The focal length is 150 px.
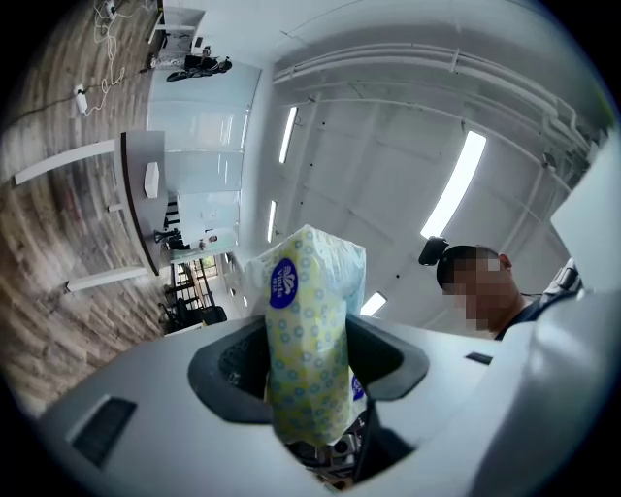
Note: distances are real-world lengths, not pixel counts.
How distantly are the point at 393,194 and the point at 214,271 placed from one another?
358.20 inches

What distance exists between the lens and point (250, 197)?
4.14 meters

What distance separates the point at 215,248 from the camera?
433.8 cm

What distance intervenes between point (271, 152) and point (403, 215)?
367.2 cm

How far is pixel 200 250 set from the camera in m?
4.00

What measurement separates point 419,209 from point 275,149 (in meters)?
3.82

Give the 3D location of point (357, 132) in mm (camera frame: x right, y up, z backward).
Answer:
(931, 2226, -2366)

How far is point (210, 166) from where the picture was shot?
2878 mm

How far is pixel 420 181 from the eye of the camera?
6.149 ft

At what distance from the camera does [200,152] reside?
2536 mm

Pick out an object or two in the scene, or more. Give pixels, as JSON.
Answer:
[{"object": "packet", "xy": [306, 331]}]

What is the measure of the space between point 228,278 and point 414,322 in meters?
7.62

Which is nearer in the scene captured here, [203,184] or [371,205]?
[371,205]

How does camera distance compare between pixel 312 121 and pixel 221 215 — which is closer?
pixel 312 121

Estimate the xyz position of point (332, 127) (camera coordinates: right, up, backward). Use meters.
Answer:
(0.496, 2.632, -2.708)

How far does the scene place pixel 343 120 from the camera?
2473mm

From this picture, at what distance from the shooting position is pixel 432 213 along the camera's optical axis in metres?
1.22

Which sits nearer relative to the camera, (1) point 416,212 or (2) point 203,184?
(1) point 416,212
